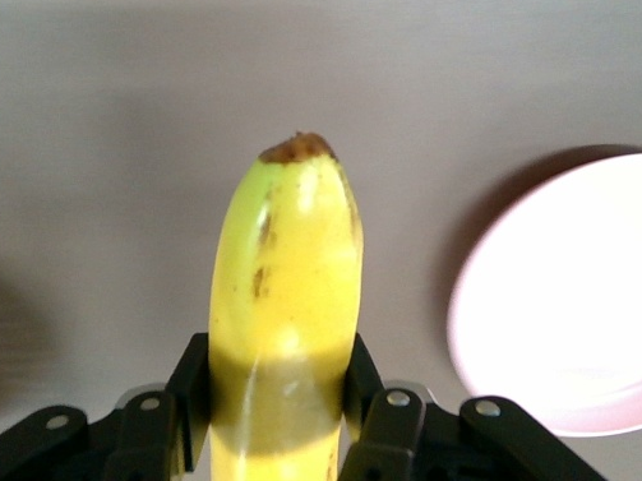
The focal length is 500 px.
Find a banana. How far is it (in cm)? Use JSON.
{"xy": [286, 283], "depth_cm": 10.8}
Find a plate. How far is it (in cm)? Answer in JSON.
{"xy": [581, 315], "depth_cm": 30.9}
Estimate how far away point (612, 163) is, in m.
0.268
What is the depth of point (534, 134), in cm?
27.8
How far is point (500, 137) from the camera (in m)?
0.278
